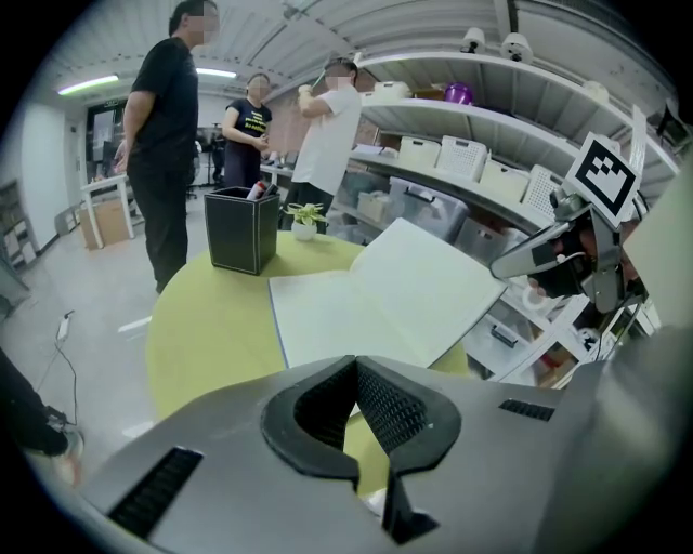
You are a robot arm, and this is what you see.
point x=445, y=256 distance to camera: 214 millimeters.
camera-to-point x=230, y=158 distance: 1021 millimeters.
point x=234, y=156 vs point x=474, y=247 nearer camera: Point x=474, y=247.
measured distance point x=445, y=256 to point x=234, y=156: 1697 millimeters.
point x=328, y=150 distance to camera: 746 millimeters.
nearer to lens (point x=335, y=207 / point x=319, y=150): Point x=319, y=150.
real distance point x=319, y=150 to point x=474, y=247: 956 millimeters.
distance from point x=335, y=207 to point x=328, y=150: 595 millimeters.
